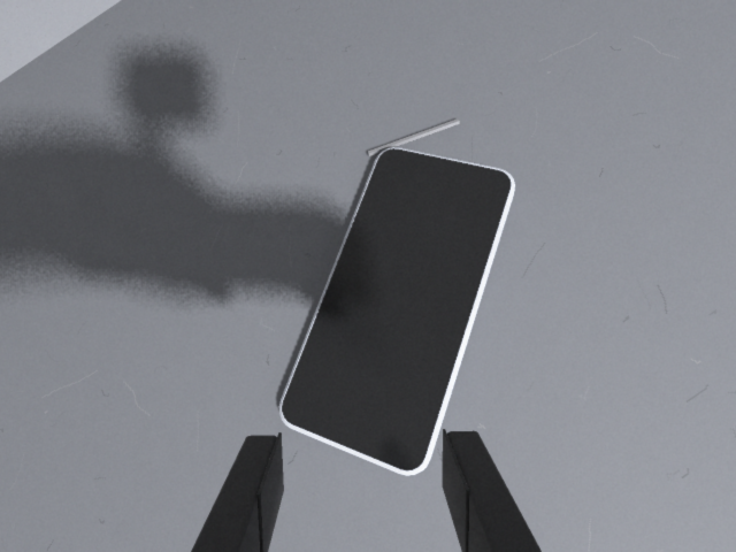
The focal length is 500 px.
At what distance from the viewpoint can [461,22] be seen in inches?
11.73

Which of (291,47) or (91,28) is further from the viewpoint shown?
(91,28)

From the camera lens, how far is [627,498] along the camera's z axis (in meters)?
0.207

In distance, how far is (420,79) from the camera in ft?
0.955

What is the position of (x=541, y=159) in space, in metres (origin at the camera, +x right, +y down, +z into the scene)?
(0.090, -0.061, 0.261)

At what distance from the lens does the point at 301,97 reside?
0.997 feet

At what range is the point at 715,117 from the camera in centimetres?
25.0

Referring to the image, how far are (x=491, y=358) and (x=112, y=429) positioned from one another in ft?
0.654

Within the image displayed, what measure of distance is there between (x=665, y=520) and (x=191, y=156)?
1.000 ft

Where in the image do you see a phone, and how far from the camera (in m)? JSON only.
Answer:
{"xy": [399, 308], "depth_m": 0.242}

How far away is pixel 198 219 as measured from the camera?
11.46 inches

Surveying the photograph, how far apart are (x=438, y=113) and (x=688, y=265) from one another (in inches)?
5.78

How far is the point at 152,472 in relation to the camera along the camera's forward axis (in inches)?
9.80

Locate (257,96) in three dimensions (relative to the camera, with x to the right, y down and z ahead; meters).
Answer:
(-0.070, -0.113, 0.311)

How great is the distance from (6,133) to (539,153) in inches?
14.01

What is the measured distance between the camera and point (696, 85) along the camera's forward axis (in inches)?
10.12
